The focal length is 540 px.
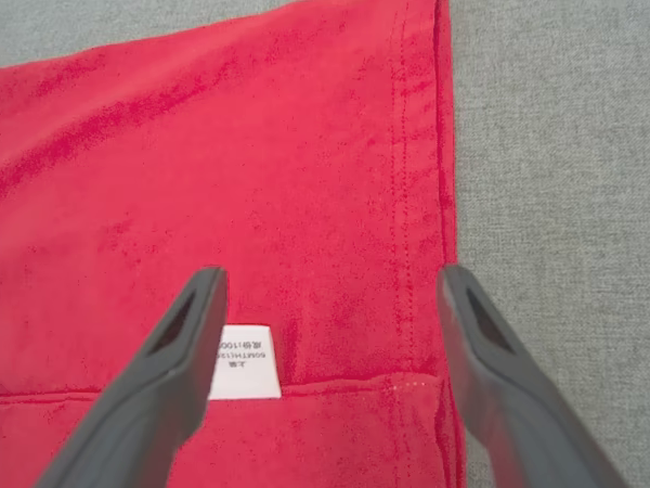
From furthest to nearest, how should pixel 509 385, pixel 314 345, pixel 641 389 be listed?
pixel 314 345 > pixel 641 389 > pixel 509 385

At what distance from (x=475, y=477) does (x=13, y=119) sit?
258 millimetres

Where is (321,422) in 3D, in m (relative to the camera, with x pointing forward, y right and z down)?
(0.168, -0.001, 0.055)

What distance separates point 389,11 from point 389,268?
11.1 centimetres

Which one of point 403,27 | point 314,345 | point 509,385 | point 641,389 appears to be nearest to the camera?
point 509,385

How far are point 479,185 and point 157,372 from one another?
0.440 ft

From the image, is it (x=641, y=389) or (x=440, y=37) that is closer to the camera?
(x=641, y=389)

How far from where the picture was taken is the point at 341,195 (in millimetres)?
196

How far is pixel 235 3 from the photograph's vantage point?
25.8 centimetres

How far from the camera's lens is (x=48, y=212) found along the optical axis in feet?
0.788

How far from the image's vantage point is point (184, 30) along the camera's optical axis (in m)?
0.249

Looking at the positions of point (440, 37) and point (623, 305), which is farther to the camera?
point (440, 37)

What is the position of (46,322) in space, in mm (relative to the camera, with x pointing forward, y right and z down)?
(222, -114, 32)

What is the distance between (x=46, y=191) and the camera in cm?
24.5

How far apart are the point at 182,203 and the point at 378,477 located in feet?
0.417

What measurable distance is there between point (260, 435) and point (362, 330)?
0.152ft

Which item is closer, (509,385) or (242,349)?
(509,385)

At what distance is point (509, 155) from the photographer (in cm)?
18.3

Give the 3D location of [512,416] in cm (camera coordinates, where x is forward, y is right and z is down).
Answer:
(7.3, 2.6, 2.4)

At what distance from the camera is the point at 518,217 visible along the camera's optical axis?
0.575 feet

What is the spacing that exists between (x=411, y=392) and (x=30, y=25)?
29.5 cm

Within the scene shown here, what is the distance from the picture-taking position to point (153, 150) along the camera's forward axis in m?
0.233

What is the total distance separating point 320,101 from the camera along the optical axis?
215mm
